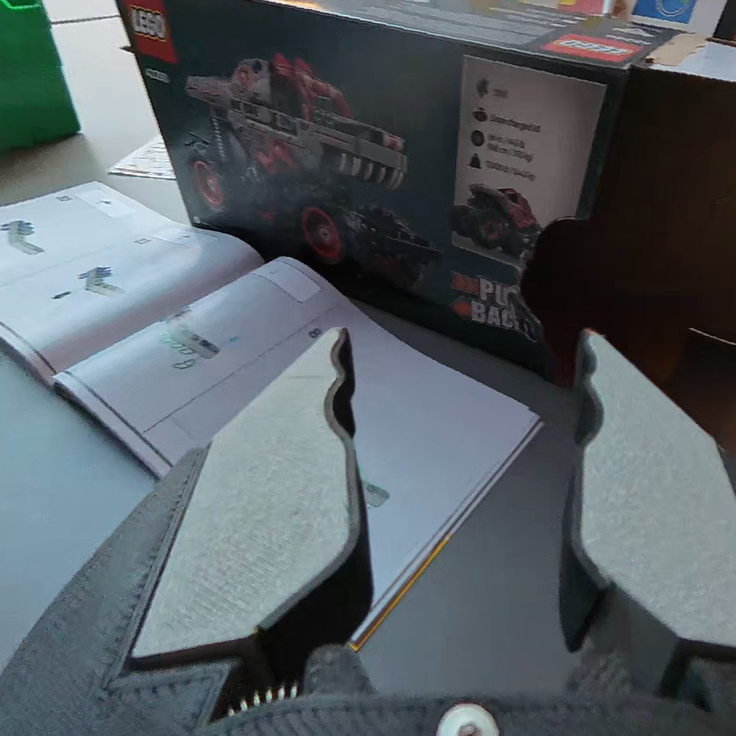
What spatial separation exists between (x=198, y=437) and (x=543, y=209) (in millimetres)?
173

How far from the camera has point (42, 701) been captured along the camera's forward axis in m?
0.063

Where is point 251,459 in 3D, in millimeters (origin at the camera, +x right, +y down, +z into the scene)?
(-19, 16, 94)

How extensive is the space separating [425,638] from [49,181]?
1.431 feet

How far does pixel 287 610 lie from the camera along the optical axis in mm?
67

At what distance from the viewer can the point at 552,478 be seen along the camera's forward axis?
0.210 metres

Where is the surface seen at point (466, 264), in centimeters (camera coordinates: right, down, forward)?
(4.9, -4.9, 24.2)

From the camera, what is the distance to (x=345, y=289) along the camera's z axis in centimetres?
31.1

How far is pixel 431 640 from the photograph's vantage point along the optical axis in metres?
0.170

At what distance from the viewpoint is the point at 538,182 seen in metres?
0.196

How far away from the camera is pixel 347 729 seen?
0.051 metres

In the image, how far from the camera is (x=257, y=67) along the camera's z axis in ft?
0.840

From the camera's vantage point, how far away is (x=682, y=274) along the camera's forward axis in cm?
25.5

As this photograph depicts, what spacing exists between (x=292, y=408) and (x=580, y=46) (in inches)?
6.69

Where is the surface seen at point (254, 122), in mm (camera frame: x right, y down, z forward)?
(-52, -122, 278)

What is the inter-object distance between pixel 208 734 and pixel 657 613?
5.1cm
